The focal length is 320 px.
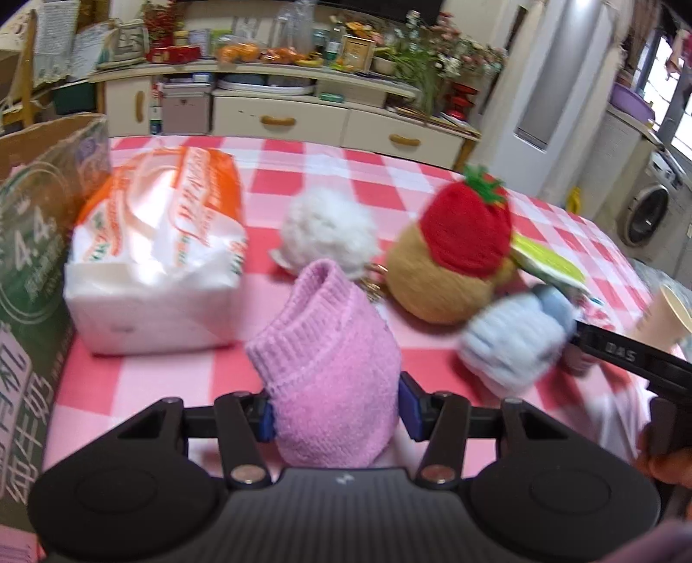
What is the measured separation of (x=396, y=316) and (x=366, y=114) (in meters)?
1.122

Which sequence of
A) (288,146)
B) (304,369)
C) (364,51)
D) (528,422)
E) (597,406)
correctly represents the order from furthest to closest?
(364,51) > (288,146) > (597,406) > (304,369) > (528,422)

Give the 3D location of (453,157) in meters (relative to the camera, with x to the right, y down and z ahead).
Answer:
(0.467, -0.623, 1.231)

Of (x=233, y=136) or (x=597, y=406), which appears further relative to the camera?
(x=233, y=136)

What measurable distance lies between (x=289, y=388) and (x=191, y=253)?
0.069 m

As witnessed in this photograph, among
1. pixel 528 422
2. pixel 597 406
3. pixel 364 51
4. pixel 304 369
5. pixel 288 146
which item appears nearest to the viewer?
pixel 528 422

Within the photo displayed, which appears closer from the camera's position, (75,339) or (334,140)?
(75,339)

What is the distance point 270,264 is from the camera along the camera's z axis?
21.1 centimetres

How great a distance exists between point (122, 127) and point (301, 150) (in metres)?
1.166

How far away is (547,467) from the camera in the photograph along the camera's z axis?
0.054 m

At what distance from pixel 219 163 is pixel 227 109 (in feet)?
3.529

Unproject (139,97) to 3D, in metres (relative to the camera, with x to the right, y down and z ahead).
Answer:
(-0.792, -0.794, 0.869)

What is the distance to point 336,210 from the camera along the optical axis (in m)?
0.184

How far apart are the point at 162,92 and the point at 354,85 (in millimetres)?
733

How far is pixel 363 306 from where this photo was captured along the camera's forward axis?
13.0 centimetres

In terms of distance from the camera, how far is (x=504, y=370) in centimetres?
16.0

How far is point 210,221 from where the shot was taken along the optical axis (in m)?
0.139

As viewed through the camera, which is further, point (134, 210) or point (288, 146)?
point (288, 146)

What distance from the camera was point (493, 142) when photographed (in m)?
1.133

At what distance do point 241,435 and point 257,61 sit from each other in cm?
124.6

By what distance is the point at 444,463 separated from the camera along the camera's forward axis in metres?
0.063

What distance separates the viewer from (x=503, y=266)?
183mm

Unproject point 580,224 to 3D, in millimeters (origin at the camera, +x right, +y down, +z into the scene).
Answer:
(413, -137, 443)
